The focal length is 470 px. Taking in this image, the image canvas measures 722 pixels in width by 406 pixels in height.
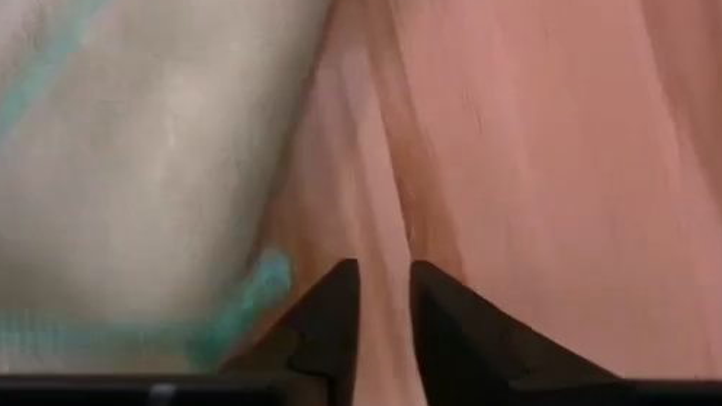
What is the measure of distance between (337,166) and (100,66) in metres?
0.074

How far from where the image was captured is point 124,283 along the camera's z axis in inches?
5.03

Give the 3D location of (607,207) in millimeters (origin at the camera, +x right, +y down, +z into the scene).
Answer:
(80, 1, 155)

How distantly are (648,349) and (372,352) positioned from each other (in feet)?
0.292

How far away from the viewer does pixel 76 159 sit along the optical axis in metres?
0.129

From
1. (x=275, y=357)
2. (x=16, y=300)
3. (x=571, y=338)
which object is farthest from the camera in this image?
(x=571, y=338)

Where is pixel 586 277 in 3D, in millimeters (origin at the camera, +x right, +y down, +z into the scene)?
(72, 24, 152)

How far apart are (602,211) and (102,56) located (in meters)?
0.160

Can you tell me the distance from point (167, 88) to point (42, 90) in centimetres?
3.5

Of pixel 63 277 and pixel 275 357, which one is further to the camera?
pixel 63 277

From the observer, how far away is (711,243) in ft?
0.512

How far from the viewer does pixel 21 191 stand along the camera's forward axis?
5.00 inches

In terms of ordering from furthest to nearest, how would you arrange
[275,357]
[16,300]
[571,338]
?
[571,338] → [16,300] → [275,357]

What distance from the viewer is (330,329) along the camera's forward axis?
0.235ft

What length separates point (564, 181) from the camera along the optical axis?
0.506 feet

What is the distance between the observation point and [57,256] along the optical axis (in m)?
0.128

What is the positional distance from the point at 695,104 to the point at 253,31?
0.146m

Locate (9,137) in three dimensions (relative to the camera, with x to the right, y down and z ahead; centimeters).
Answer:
(-9.8, -1.8, 12.8)

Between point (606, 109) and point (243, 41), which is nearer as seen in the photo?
point (243, 41)

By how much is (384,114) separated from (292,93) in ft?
0.100

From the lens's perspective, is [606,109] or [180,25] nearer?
[180,25]

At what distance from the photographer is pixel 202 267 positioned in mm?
129

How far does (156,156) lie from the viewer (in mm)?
129
